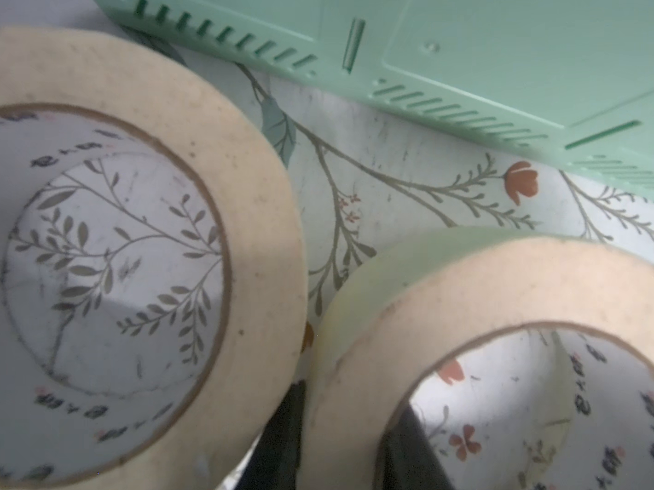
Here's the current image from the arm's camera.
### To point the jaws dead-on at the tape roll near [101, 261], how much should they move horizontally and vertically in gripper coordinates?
79 millimetres left, 31 millimetres up

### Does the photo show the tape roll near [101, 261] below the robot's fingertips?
No

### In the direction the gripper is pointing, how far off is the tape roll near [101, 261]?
About 24 millimetres

